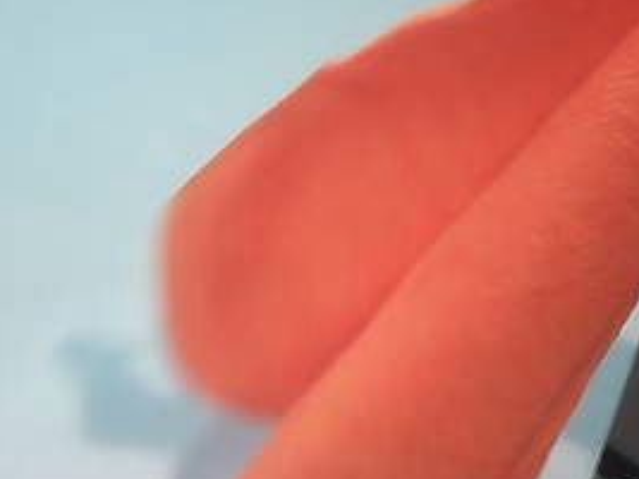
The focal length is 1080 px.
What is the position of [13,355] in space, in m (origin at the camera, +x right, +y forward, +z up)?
(-0.122, 0.453, -0.047)

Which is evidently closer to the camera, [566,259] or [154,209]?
[566,259]

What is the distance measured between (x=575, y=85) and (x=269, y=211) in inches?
3.58

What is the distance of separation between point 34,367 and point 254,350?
0.167 m

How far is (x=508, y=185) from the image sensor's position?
26.0 centimetres

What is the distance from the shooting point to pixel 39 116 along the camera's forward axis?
1.840 feet

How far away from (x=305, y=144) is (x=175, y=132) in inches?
12.42

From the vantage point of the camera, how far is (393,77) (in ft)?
0.898

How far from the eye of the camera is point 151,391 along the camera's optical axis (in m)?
0.469

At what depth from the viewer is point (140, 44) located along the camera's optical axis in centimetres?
63.7

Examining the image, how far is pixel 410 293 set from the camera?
279 millimetres

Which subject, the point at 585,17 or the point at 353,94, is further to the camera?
the point at 353,94

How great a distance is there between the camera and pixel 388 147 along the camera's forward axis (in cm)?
28.7

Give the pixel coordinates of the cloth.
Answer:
(465,257)

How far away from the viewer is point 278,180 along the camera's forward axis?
0.297m

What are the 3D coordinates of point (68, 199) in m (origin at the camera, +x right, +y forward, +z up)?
(-0.117, 0.528, 0.018)

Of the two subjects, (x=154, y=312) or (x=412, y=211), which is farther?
(x=154, y=312)

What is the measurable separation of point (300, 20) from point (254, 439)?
1.149ft
